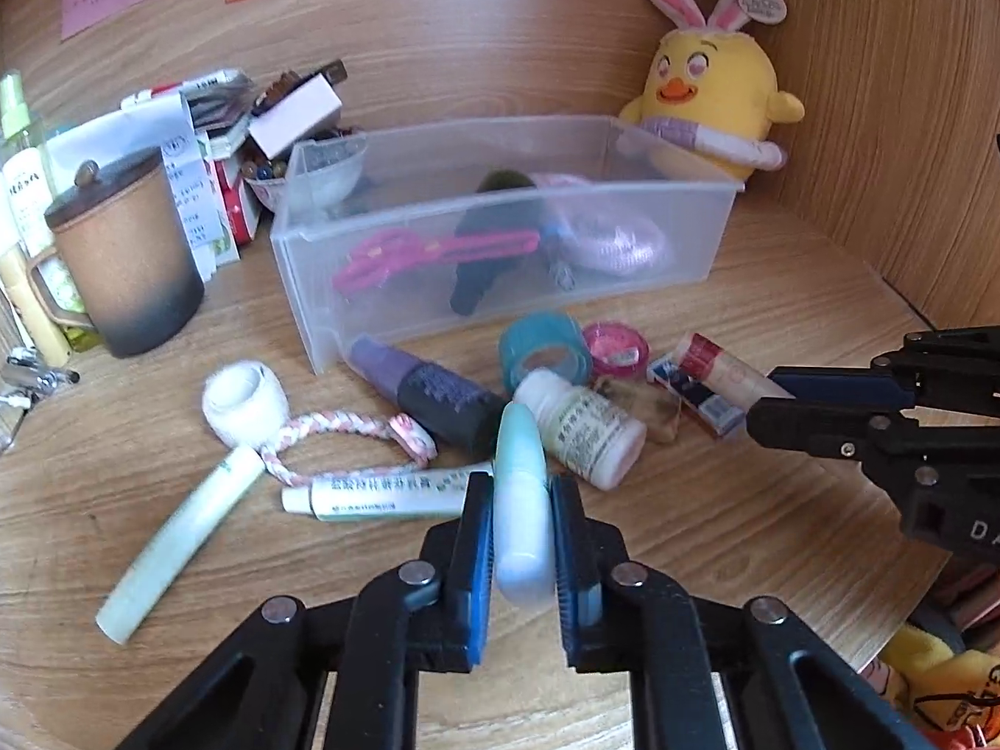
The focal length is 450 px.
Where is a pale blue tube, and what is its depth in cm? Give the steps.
Location: (520, 494)
Edge pixels: (493, 506), (551, 505)
Size in the image = sqrt((551 - 493)^2 + (506 - 505)^2) = 58 px
Actual size ≈ 1.4 cm
Depth = focal length * actual size / size in the image = 450 * 1.4 / 58 = 10.9 cm
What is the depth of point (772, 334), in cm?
24.8
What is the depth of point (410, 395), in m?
0.175
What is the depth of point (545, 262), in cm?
22.6
